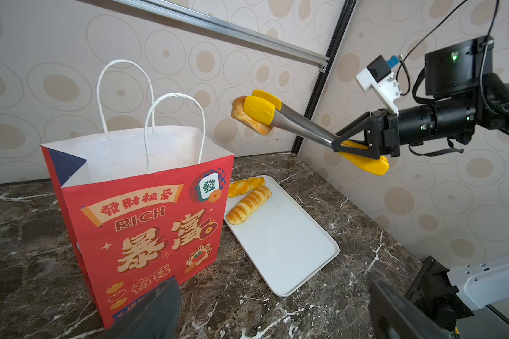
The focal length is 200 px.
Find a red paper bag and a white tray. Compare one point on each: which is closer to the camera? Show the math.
Red paper bag: at (140, 183), depth: about 22.3 cm
White tray: at (288, 246), depth: about 56.4 cm
Depths: 22.3 < 56.4
Answer: red paper bag
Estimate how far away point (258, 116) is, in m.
0.395
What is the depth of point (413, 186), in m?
0.732
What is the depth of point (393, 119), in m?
0.314
